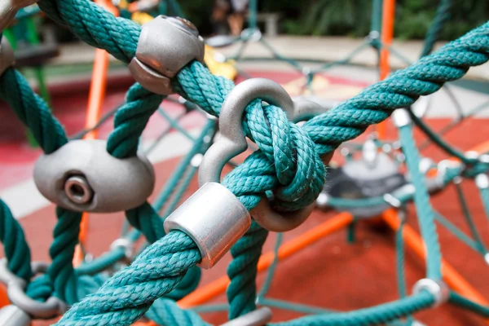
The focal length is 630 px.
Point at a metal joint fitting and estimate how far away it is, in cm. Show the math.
Position in the image: (240, 143)
Endpoints: (248, 80), (266, 228)
Size in pixels = sqrt((266 - 248)**2 + (228 - 80)**2) = 149 px
True size ~ 11.1 cm
Distance = focal length * true size / size in pixels = 630 * 11.1 / 149 = 46.9 cm
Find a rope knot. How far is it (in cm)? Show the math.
Position in the image: (286, 156)
Endpoints: (258, 99), (310, 203)
Size in pixels = sqrt((310 - 258)**2 + (203 - 99)**2) = 116 px
True size ~ 8.6 cm
Distance = focal length * true size / size in pixels = 630 * 8.6 / 116 = 46.7 cm
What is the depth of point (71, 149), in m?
0.573
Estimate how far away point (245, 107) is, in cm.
47.4
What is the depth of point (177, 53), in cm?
49.3
